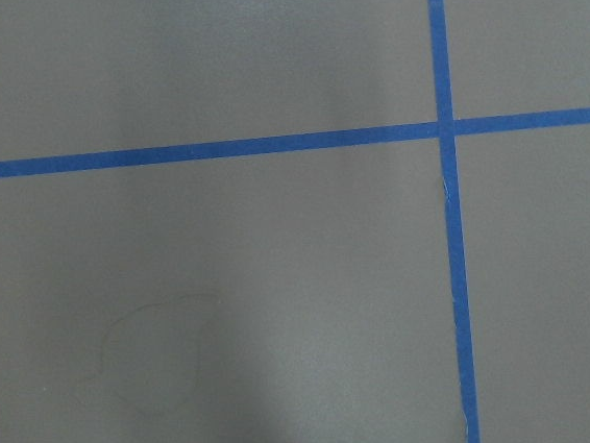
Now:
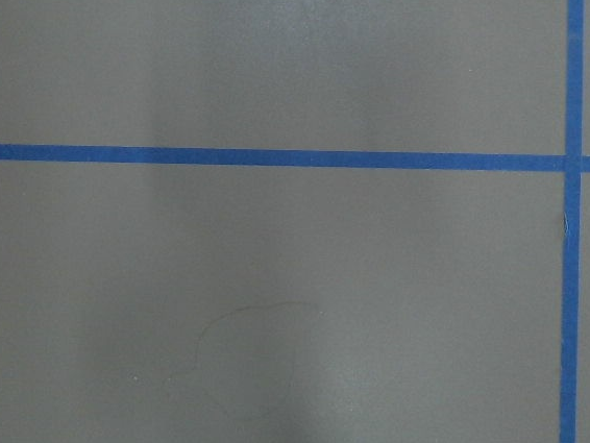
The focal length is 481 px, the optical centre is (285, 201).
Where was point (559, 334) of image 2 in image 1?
[450, 293]
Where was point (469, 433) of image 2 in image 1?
[376, 398]
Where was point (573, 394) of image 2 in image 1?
[470, 348]
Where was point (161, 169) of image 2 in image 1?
[41, 178]
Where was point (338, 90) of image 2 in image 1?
[210, 80]
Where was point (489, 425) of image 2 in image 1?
[393, 388]
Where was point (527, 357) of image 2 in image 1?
[423, 318]
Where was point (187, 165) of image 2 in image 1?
[67, 171]
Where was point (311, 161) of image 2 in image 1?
[191, 153]
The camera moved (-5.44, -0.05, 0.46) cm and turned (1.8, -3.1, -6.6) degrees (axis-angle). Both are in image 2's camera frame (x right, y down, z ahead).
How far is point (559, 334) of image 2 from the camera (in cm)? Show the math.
Match in image 1: (450, 293)
Lens distortion: small
Without the rotation = (450, 293) rotated by (-1.8, 3.1, 6.6) degrees = (468, 331)
Disparity in x = 468 - 559 = -91 px
Pixels from centre = 468 - 285 = 183 px
Depth = (focal length * move right - pixels from centre * move ahead) / disparity = (481 * (-5.44) - 183 * 0.46) / (-91) = (-2616.64 - 84.18) / (-91) = -2700.82 / (-91) = 29.7 cm
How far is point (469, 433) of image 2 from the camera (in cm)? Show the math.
Match in image 1: (376, 398)
Lens distortion: small
Without the rotation = (376, 398) rotated by (-1.8, 3.1, 6.6) degrees = (380, 429)
Disparity in x = 380 - 469 = -89 px
Pixels from centre = 380 - 285 = 95 px
Depth = (focal length * move right - pixels from centre * move ahead) / disparity = (481 * (-5.44) - 95 * 0.46) / (-89) = (-2616.64 - 43.7) / (-89) = -2660.34 / (-89) = 29.9 cm
